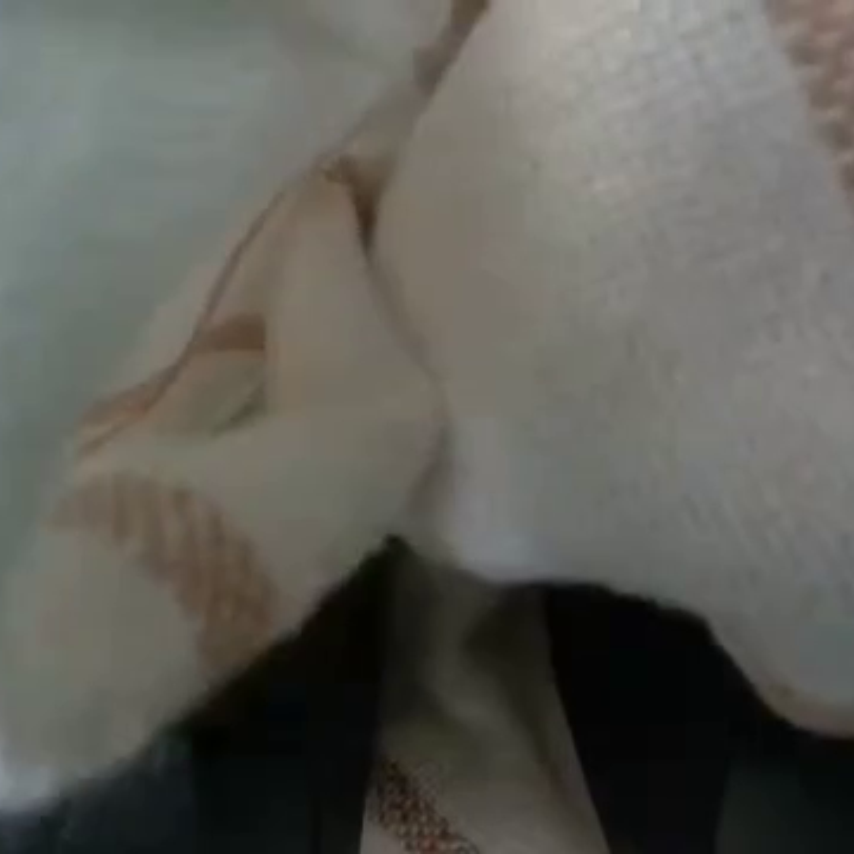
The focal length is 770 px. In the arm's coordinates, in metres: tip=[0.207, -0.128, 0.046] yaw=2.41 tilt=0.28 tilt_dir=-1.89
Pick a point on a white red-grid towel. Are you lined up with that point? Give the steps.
White red-grid towel: pixel (451, 689)
Spot straight below the gripper: (459, 568)
Error right in the image ≈ 0.000 m
Error up in the image ≈ -0.011 m
Image right, in the arm's axes = (cos(yaw), sin(yaw)) = (cos(2.41), sin(2.41)) = (-0.744, 0.668)
Image up, in the arm's axes = (-sin(yaw), cos(yaw)) = (-0.668, -0.744)
Move = error right × image right + error up × image up = 0.000 × (-0.744, 0.668) + (-0.011) × (-0.668, -0.744) = (0.007, 0.008) m
Target = tip + move = (0.207, -0.128) + (0.007, 0.008) = (0.214, -0.120) m
Distance to move = √(0.007² + 0.008²) = 0.011 m
Lined up (within 0.02 m)? 0.011 < 0.02, so yes
